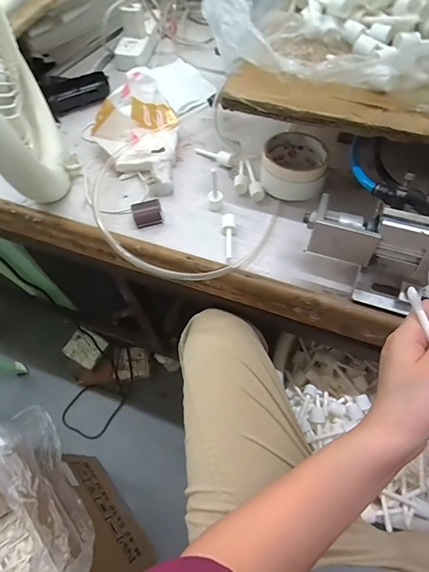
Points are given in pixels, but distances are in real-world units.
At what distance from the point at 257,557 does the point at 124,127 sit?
1.666 ft

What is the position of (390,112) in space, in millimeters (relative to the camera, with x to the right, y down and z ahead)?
(170, -167, 321)

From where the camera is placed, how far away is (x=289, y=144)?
0.477 m

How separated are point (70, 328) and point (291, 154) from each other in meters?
0.861

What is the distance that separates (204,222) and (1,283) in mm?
811

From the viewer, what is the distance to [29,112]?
1.341ft

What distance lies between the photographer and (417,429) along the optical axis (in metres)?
0.226

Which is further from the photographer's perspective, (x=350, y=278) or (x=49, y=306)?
(x=49, y=306)

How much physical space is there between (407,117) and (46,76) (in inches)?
23.81

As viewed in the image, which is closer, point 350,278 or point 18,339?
point 350,278

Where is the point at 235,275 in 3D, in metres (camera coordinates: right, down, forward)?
(0.025, -0.012, 0.399)

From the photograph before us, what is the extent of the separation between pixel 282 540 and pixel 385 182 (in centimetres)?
35.3

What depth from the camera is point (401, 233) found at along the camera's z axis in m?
0.312

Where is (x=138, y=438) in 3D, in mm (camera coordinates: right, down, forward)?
(-224, 451, 986)

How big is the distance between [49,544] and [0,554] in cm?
39.6

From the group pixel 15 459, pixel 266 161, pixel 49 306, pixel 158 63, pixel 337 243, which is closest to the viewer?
pixel 337 243

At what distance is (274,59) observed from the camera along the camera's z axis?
1.082 feet

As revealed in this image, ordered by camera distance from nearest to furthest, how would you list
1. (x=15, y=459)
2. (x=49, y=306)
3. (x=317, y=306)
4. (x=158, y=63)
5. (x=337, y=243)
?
(x=337, y=243) < (x=317, y=306) < (x=15, y=459) < (x=158, y=63) < (x=49, y=306)

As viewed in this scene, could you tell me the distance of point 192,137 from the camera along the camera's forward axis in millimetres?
537

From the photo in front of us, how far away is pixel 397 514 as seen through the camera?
1.436 feet

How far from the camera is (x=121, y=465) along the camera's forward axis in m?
0.949

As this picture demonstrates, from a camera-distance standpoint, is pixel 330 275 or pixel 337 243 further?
pixel 330 275

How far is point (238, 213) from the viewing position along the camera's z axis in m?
0.448
